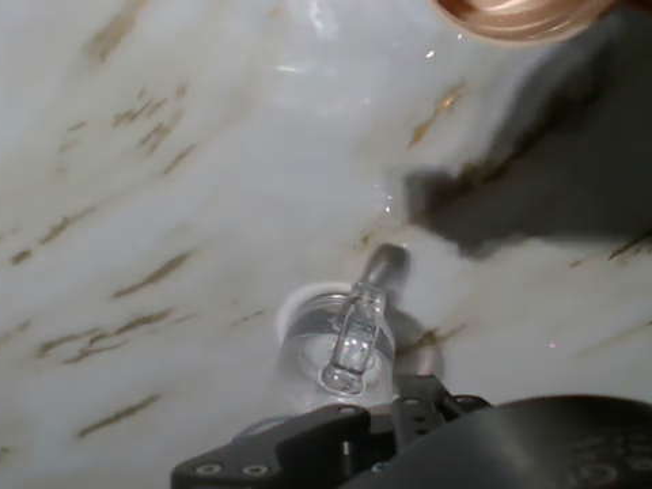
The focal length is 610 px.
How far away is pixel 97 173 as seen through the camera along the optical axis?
0.383 m

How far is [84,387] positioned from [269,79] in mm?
277

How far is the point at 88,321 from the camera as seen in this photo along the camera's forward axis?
434 mm

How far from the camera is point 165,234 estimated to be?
15.56 inches

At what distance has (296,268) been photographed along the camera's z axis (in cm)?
39.3

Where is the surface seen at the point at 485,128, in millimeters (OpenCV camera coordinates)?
(88, -64, 340)

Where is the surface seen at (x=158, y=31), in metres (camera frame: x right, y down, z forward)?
(-0.093, -0.118, 0.341)

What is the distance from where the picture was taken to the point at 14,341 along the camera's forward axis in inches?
17.80

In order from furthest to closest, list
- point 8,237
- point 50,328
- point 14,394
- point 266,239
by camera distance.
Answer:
point 14,394 → point 50,328 → point 8,237 → point 266,239

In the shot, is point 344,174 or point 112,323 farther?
point 112,323

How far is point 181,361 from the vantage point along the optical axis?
43.9 cm

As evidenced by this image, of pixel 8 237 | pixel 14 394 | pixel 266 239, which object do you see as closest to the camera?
pixel 266 239

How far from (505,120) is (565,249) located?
0.284 feet

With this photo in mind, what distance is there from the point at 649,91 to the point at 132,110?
0.933ft

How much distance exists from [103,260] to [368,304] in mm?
194

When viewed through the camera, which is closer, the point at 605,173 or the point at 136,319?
the point at 605,173

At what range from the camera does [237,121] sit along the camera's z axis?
357 millimetres

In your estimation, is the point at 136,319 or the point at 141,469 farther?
the point at 141,469

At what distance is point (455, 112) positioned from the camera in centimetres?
33.8

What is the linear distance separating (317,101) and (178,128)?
0.279 feet

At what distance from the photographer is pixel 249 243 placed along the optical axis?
0.390 meters

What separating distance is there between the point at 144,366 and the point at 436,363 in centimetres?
20.9

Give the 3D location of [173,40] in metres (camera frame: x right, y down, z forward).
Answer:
(-0.085, -0.114, 0.342)
